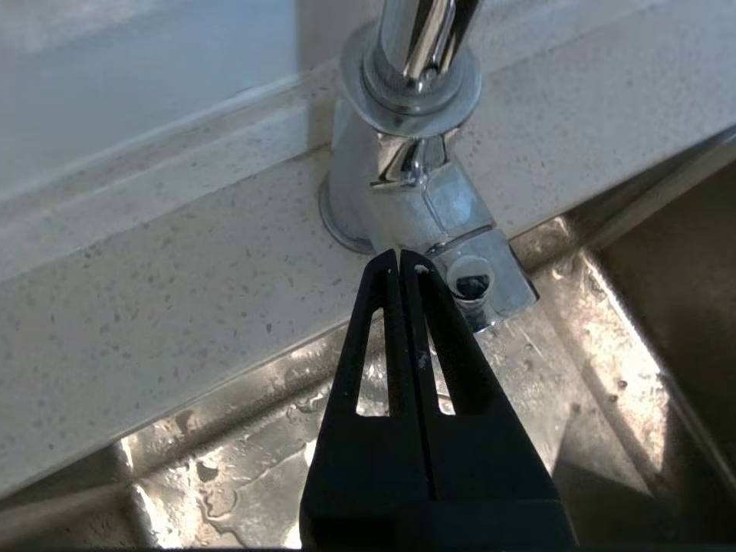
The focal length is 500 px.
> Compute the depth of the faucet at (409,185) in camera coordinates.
Roughly 179 mm.
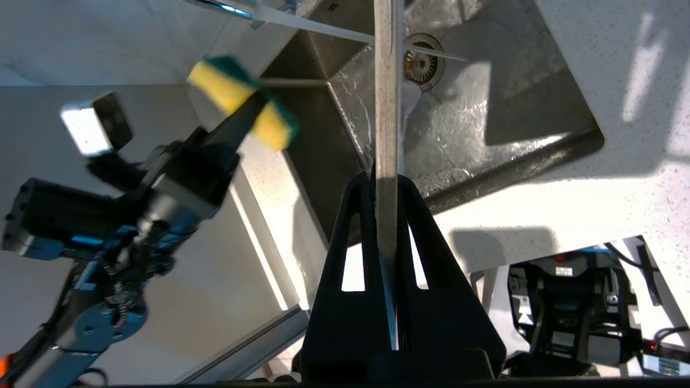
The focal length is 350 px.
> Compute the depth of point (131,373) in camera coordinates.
Roughly 615 mm.
